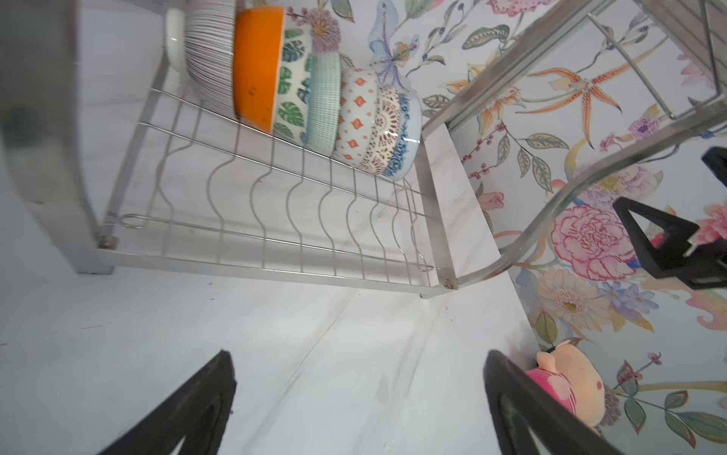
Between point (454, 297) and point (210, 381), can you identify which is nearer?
point (210, 381)

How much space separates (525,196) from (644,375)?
38.6 cm

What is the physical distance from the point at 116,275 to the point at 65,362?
0.059 meters

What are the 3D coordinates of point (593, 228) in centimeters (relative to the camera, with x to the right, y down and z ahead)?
(49.6, 1.5, 54.0)

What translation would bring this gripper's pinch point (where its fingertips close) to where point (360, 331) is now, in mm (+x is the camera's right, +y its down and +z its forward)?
(1, 77, 221)

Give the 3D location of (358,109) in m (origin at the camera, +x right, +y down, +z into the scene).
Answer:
(-0.003, -0.116, 0.286)

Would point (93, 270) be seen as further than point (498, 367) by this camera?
Yes

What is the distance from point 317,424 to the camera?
249 mm

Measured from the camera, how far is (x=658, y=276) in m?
0.283

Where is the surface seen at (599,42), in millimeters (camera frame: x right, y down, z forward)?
(499, -347, 530)

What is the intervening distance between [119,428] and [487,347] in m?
0.479

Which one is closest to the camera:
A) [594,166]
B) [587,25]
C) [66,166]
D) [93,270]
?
[66,166]

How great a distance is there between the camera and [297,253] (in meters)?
0.307

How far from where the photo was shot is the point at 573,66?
22.16 inches

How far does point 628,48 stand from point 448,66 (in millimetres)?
335

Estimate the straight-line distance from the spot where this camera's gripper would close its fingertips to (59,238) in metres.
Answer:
0.188

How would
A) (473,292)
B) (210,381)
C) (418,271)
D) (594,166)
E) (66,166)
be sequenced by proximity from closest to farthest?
(210,381) < (66,166) < (594,166) < (418,271) < (473,292)

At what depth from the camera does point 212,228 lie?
0.264 m

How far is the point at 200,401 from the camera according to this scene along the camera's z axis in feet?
0.247

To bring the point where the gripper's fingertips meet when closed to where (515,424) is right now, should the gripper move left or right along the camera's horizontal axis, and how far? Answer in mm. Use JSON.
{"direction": "right", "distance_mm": 50}

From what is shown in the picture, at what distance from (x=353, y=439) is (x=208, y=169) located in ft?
1.020

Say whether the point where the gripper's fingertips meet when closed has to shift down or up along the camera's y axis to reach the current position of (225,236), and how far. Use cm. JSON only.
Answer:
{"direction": "up", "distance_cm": 3.6}

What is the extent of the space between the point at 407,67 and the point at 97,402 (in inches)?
26.58

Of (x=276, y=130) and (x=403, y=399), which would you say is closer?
(x=276, y=130)

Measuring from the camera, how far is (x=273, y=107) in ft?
0.816

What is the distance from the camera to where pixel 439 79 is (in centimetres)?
64.5

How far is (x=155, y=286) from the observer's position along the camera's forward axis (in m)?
0.219
